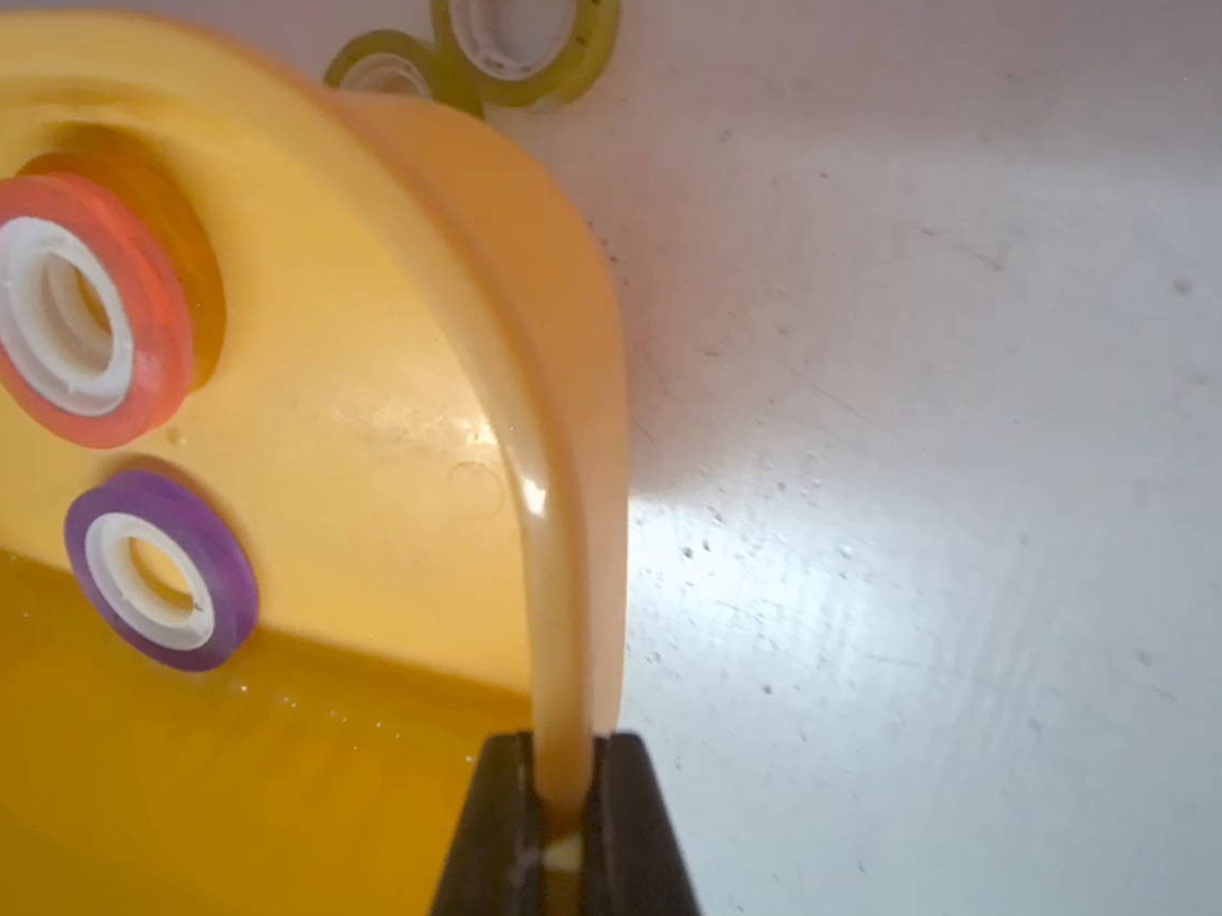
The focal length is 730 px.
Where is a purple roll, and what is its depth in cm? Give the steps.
Location: (225, 588)
Endpoints: (85, 492), (240, 647)
Apparent size = sqrt((240 - 85)^2 + (647 - 492)^2) = 219 px
True size: about 5.4 cm
Depth = focal length * true size / apparent size = 730 * 5.4 / 219 = 18.0 cm
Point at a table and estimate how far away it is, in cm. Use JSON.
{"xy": [1153, 387], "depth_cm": 16.8}
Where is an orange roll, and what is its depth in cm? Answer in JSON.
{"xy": [170, 301], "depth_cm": 15.3}
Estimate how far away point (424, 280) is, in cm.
7.2
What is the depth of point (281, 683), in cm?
19.3
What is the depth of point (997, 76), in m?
0.17
